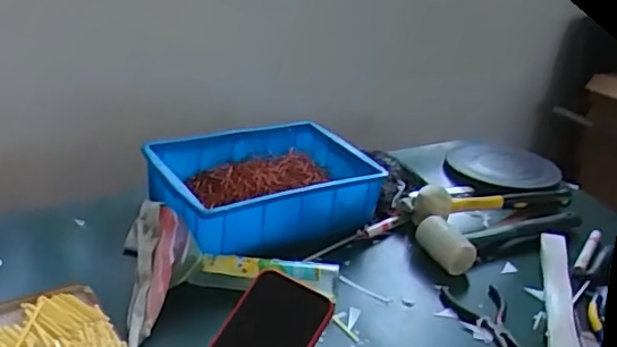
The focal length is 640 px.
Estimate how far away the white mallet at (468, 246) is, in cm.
90.9
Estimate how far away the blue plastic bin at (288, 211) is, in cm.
89.0
